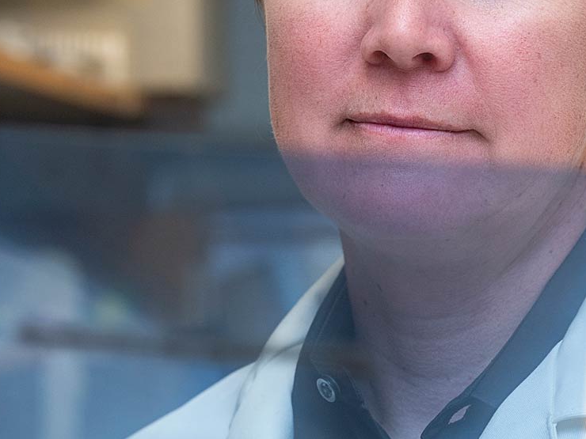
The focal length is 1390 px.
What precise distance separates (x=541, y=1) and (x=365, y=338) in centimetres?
19

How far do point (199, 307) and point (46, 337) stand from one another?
104 mm

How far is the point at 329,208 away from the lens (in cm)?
71

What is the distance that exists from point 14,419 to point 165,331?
0.11 m

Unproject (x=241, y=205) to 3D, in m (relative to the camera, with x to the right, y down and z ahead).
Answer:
(-0.03, -0.01, 0.76)

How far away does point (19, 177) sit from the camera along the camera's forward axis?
30.9 inches

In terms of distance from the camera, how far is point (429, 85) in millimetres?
689

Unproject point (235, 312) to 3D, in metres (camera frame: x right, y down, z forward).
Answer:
(-0.03, 0.05, 0.75)

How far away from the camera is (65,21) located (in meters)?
3.13

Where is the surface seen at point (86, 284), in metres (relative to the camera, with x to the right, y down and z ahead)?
(-0.12, 0.04, 0.78)

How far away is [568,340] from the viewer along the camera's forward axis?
73cm

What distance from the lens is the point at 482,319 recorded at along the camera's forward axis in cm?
72

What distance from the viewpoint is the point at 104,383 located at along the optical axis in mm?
771

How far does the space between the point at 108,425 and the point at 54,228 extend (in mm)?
115

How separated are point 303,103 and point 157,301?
0.44 feet

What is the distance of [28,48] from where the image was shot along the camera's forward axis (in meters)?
2.47

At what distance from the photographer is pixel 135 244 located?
764mm

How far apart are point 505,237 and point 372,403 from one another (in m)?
0.11
